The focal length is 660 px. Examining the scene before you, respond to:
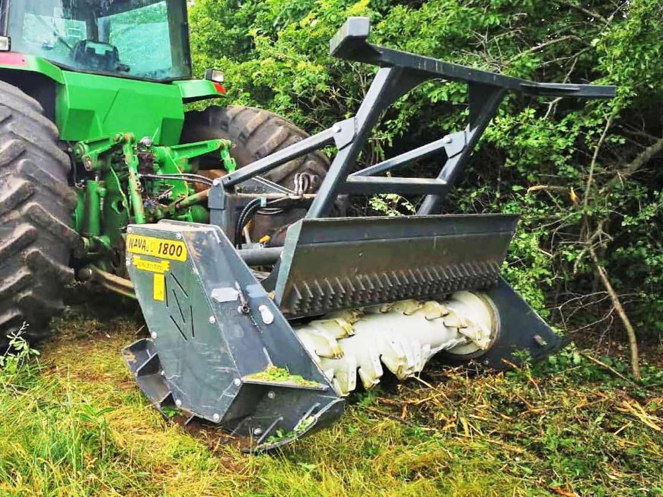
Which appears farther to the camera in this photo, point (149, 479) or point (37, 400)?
point (37, 400)

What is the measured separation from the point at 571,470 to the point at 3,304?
2.24 m

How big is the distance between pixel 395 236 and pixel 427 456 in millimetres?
853

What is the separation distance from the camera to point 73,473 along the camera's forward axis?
1981 millimetres

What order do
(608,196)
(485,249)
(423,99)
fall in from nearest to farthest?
(485,249) < (608,196) < (423,99)

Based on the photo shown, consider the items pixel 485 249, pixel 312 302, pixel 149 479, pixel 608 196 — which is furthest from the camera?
pixel 608 196

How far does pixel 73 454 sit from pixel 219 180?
121 cm

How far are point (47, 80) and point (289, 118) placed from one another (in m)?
2.34

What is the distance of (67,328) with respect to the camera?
141 inches

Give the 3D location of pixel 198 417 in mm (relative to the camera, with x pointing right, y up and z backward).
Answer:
(-483, -616, -2413)

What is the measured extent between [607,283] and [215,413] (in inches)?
93.2

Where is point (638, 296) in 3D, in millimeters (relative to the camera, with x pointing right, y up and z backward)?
(1881, -291, -4063)

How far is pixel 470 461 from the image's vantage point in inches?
90.5

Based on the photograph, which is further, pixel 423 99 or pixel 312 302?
pixel 423 99

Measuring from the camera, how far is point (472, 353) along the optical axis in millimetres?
3189

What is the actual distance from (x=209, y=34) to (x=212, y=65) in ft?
1.18

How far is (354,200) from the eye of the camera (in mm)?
5200

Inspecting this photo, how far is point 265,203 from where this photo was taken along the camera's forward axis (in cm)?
278

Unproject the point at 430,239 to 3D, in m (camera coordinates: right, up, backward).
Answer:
(0.42, 0.04, -2.80)

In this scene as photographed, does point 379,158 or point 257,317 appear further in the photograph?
point 379,158

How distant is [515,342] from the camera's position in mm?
3156

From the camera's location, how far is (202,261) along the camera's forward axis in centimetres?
232

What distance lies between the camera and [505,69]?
3.93 meters
